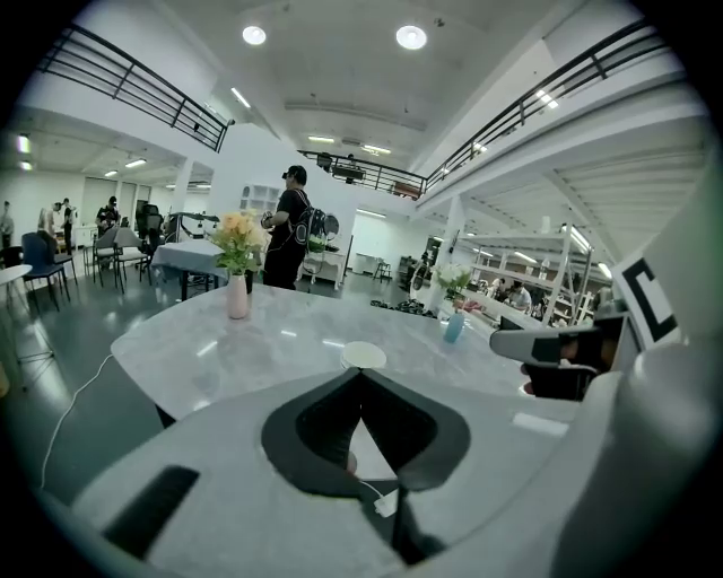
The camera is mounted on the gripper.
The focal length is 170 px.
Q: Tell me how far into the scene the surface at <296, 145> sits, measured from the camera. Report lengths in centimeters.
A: 466.1
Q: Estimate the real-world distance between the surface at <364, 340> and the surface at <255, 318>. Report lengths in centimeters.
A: 32.5
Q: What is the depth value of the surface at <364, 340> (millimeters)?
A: 490
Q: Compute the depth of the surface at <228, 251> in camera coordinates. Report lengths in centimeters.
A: 37.5
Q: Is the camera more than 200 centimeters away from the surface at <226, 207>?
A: Yes
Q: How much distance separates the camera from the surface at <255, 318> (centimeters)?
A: 44.7
